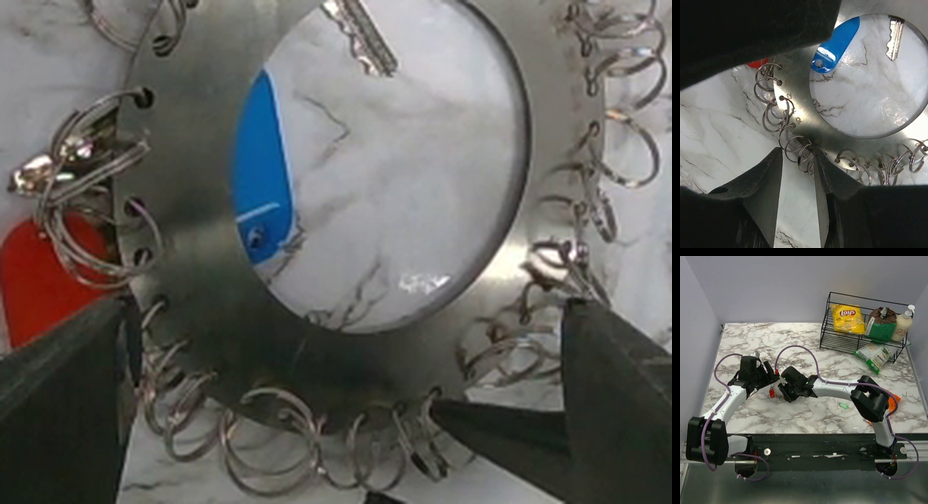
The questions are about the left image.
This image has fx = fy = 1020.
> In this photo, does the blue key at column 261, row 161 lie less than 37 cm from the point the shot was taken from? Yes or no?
yes
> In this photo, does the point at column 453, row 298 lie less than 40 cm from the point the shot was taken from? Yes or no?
yes
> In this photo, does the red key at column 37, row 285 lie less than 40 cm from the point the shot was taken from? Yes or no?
yes
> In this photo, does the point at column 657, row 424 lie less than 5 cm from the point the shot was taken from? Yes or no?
no
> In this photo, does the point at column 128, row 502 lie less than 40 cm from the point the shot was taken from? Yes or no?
yes
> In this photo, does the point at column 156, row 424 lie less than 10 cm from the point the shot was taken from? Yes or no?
no
